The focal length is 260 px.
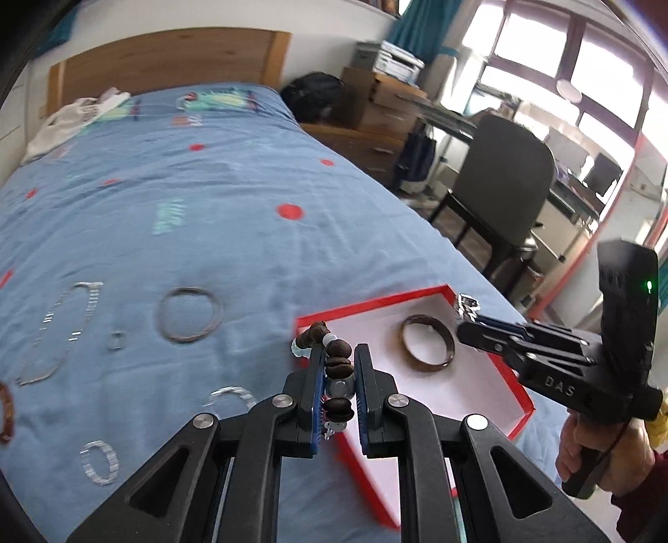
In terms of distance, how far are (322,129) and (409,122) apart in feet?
2.198

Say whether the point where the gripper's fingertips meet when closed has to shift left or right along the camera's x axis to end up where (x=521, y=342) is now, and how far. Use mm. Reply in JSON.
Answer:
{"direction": "right", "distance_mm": 122}

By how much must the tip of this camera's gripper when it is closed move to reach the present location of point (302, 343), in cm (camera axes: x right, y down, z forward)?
(-2.0, -0.3, 0.5)

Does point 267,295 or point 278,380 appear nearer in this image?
point 278,380

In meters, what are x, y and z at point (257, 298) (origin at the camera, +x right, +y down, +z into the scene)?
(-0.089, 0.016, 0.271)

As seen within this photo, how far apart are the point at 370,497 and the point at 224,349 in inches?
7.09

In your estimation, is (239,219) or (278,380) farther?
(239,219)

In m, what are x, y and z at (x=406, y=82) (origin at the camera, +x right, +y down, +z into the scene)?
(0.468, -1.401, 1.327)

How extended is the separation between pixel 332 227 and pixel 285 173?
215 mm

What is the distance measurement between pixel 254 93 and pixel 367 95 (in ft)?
2.290

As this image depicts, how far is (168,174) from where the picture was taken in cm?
40.4

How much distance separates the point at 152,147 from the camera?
481 mm

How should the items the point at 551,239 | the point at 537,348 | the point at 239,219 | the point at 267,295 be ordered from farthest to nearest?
the point at 551,239
the point at 239,219
the point at 267,295
the point at 537,348

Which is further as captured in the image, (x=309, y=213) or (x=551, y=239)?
(x=551, y=239)

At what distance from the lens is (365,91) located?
1250mm

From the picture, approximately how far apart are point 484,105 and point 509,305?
167.4 cm

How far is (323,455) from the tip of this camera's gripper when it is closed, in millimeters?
113

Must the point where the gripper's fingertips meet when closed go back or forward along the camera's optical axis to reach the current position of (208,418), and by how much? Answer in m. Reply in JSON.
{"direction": "back", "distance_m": 0.066}

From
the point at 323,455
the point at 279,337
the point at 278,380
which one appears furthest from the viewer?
the point at 279,337

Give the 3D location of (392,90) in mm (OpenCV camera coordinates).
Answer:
(323, -1184, 1214)

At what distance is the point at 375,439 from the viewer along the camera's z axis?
6.6 centimetres

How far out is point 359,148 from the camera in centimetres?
151.3

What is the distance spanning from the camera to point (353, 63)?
1.290 m

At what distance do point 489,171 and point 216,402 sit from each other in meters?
1.089

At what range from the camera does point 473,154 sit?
33.64 inches

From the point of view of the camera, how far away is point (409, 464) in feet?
0.168

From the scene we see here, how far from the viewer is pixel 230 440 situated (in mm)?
62
